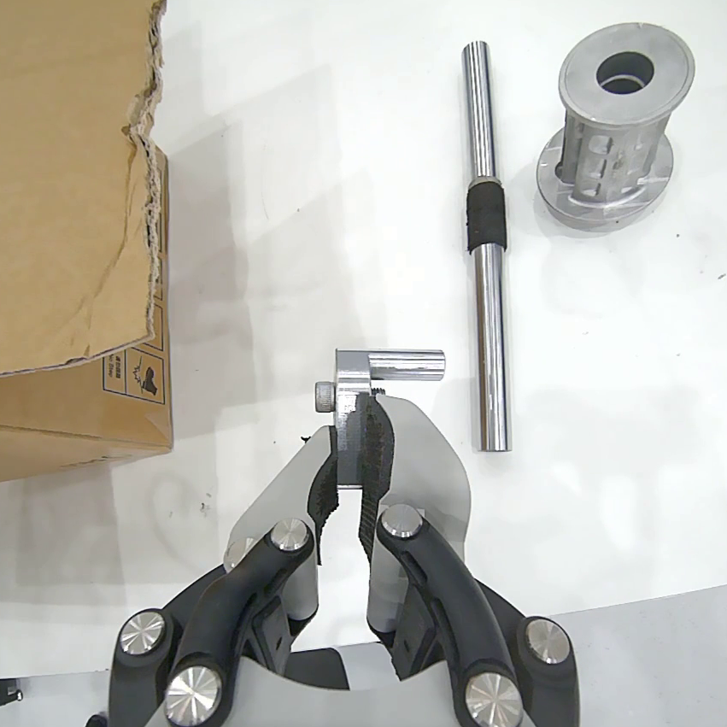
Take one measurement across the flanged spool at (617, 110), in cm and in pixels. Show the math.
Real size ~ 8.0 cm
Endpoints: (590, 232), (638, 22)
Apparent size = sqrt((638 - 590)**2 + (232 - 22)**2) = 215 px
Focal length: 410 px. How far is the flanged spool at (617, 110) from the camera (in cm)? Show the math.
Distance from the camera = focal length * real size / apparent size = 410 * 8.0 / 215 = 15.3 cm
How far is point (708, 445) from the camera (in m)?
0.165
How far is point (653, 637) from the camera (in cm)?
67.4
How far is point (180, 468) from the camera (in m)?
0.278
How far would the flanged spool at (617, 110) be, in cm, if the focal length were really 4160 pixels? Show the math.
Distance from the camera = focal length * real size / apparent size = 4160 * 8.0 / 215 = 154.8 cm
